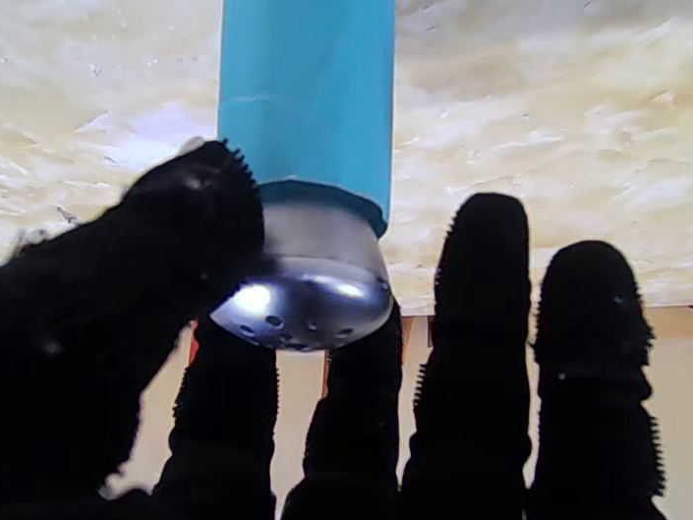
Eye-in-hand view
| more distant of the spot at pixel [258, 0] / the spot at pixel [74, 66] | spot at pixel [74, 66] |
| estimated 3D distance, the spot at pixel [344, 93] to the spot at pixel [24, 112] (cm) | 14.3 |
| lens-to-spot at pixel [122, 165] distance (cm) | 22.7 |
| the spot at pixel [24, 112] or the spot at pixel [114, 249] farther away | spot at pixel [24, 112] |
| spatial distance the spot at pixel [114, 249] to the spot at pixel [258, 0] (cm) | 8.0 |
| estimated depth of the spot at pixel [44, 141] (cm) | 21.0 |
